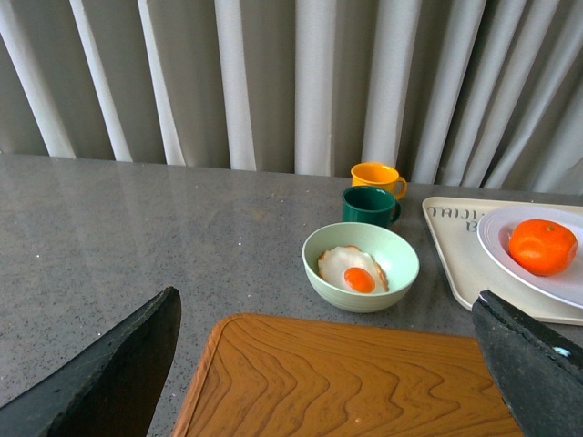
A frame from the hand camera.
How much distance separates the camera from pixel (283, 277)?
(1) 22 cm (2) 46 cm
2
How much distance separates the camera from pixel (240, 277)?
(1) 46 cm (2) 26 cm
1
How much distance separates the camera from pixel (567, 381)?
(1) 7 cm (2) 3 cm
1
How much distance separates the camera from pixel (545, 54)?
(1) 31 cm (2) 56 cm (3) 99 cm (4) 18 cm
2
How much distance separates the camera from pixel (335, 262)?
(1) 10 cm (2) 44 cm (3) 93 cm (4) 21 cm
2
